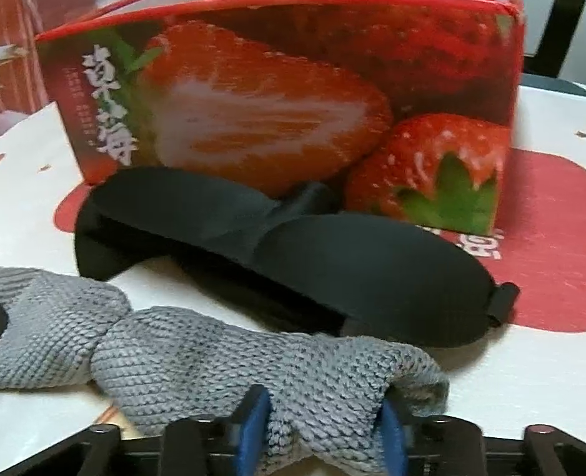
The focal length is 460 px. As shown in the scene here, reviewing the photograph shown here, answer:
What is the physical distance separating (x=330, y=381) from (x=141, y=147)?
234mm

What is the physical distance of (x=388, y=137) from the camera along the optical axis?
9.13 inches

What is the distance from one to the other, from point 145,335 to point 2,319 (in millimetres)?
100

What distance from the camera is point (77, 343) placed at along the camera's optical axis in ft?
0.590

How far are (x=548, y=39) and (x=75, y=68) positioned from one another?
86.7 centimetres

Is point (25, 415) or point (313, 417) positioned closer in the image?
point (313, 417)

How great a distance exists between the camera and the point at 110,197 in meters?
0.247

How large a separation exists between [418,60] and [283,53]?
68 millimetres

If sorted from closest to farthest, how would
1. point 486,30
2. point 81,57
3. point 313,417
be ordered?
point 313,417, point 486,30, point 81,57

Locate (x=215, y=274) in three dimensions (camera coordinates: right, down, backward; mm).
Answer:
(-39, 18, -230)

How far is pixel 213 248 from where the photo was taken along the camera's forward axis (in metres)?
0.207

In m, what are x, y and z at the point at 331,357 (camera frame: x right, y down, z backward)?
(0.012, 0.036, -0.138)

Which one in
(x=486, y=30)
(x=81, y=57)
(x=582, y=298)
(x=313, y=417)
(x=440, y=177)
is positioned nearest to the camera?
(x=313, y=417)

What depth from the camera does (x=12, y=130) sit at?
1.688 feet

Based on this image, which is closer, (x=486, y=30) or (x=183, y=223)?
(x=486, y=30)

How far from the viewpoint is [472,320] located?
182 mm

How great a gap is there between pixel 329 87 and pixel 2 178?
0.358 meters

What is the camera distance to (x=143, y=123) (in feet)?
0.949

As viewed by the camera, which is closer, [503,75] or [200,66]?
[503,75]

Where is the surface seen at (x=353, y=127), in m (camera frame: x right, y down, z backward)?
(0.031, -0.058, -0.237)

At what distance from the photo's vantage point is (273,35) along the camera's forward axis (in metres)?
0.220

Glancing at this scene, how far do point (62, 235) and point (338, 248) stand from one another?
20.9 cm

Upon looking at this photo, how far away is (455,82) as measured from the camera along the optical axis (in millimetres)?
200
